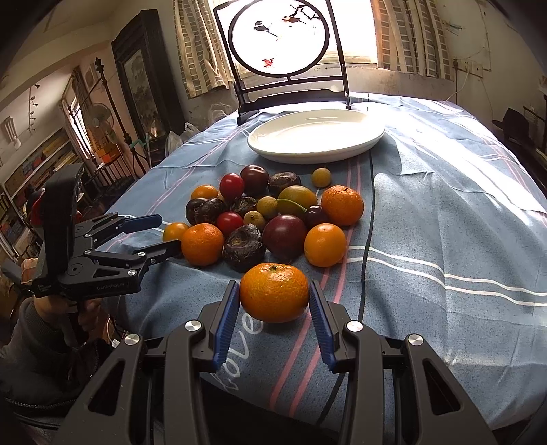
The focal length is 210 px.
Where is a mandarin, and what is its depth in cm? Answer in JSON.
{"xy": [274, 293], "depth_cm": 11.0}
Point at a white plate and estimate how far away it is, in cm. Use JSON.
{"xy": [316, 135], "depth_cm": 37.5}
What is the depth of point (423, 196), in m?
0.207
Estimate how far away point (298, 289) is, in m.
0.113
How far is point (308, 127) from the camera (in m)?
0.412
